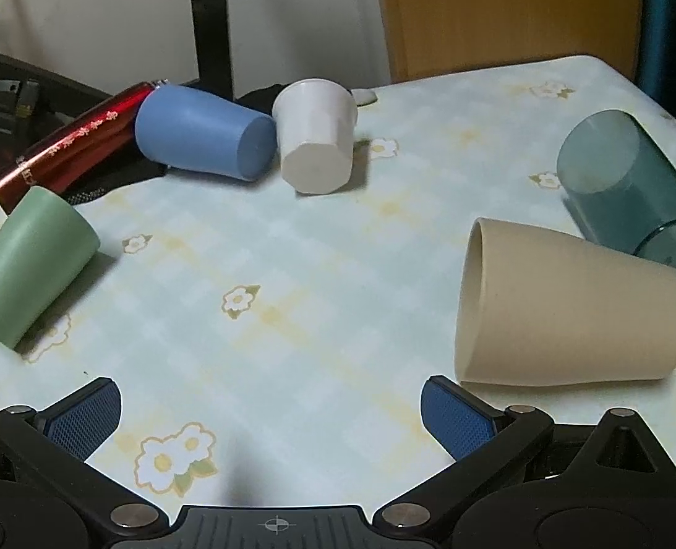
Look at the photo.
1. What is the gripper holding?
Nothing
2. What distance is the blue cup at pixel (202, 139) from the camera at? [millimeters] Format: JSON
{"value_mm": 324}
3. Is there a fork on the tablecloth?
No
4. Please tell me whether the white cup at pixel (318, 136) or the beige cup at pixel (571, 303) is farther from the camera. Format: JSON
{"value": "white cup"}
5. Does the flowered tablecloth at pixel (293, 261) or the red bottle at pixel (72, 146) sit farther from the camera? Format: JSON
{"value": "red bottle"}
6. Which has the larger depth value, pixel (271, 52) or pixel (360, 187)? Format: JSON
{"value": "pixel (271, 52)"}
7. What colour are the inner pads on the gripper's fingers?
Blue
